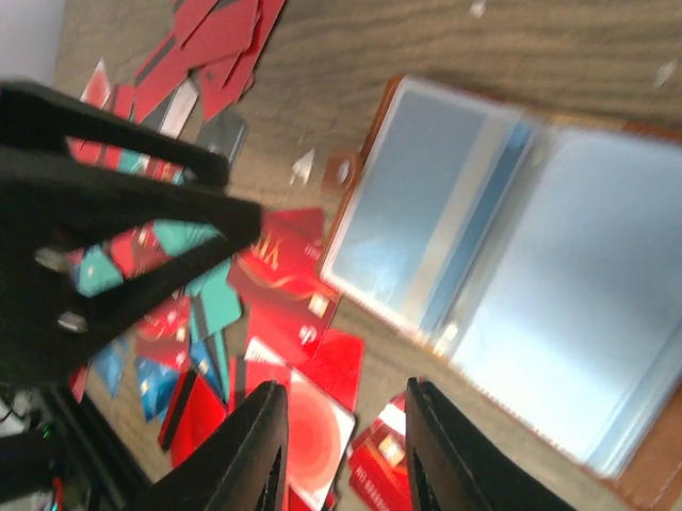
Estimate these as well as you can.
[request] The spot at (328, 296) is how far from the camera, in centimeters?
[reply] The camera is 21.3 cm from the spot at (328, 296).
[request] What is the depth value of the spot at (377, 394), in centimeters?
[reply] It's roughly 19.2 cm from the lens.
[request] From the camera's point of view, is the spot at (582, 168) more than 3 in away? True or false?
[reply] True
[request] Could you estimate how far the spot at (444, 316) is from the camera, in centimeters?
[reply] Close to 16.2 cm.
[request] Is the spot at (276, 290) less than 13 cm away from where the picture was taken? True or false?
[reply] False
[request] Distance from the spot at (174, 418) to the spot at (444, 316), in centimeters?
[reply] Best guess: 23.0 cm.
